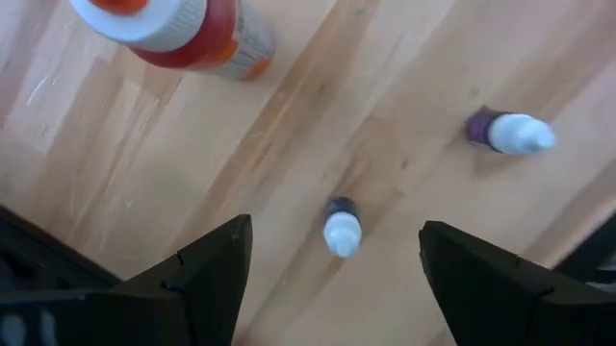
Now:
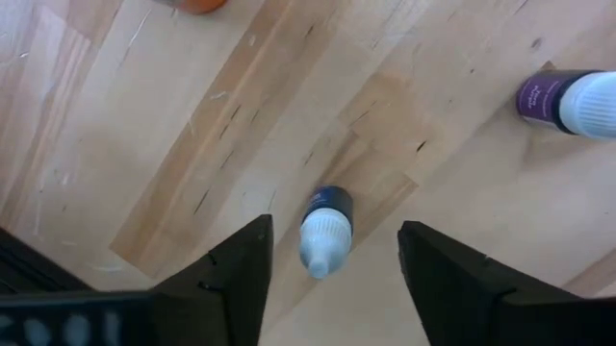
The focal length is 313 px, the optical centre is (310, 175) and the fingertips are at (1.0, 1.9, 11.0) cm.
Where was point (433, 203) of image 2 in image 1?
[417, 206]
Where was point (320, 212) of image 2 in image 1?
[338, 213]
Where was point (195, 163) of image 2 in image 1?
[237, 185]
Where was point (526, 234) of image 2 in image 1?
[483, 226]
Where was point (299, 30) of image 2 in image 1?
[314, 88]
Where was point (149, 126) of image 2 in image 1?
[201, 158]
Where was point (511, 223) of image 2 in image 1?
[474, 216]
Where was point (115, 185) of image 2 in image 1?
[172, 204]
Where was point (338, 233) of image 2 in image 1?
[353, 229]
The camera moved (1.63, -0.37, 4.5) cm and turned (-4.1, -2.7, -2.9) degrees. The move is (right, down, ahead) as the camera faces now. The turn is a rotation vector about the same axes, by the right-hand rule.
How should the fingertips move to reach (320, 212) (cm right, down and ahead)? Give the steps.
In image 1: (338, 213)
Lens distortion: small
Corrected for the turn = (338, 213) rotated by (4.1, 2.7, 2.9) degrees = (351, 192)
Shift in x = 351 - 320 = 31 px
Pixels from centre = 351 - 310 = 41 px
Depth = (focal length * move right - pixels from centre * move ahead) / shift = (313 * 1.63 - 41 * 4.5) / 31 = (510.19 - 184.5) / 31 = 325.69 / 31 = 10.5 cm
Right of the camera = (x - centre x) * depth / focal length = (320 - 310) * 10.5 / 313 = 0.3 cm
Down from the camera = (y - centre y) * depth / focal length = (212 - 175) * 10.5 / 313 = 1.2 cm
From the fingertips = (right, down, depth) - fingertips = (0.3, 1.2, 10.5) - (1.0, 1.9, 11.0) = (-0.7, -0.7, -0.5) cm
Between the fingers? yes
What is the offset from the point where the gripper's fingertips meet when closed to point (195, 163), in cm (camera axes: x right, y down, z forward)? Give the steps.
In image 1: (237, 185)
Lens distortion: small
Corrected for the turn = (237, 185) rotated by (4.1, 2.7, 2.9) degrees = (253, 159)
Shift in x = 253 - 195 = 58 px
Pixels from centre = 253 - 310 = -57 px
Depth = (focal length * move right - pixels from centre * move ahead) / shift = (313 * 1.63 - (-57) * 4.5) / 58 = (510.19 - (-256.5)) / 58 = 766.69 / 58 = 13.2 cm
Right of the camera = (x - centre x) * depth / focal length = (195 - 310) * 13.2 / 313 = -4.8 cm
Down from the camera = (y - centre y) * depth / focal length = (163 - 175) * 13.2 / 313 = -0.5 cm
From the fingertips = (right, down, depth) - fingertips = (-4.8, -0.5, 13.2) - (1.0, 1.9, 11.0) = (-5.8, -2.4, 2.2) cm
Between the fingers? no
